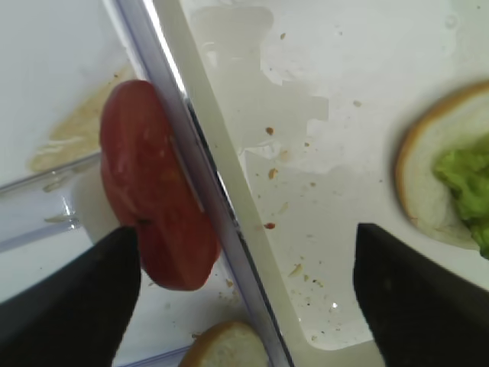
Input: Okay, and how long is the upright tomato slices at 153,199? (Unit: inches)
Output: 3
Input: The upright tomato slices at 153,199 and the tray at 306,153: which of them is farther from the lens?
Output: tray
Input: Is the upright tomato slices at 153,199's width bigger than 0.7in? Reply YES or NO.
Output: YES
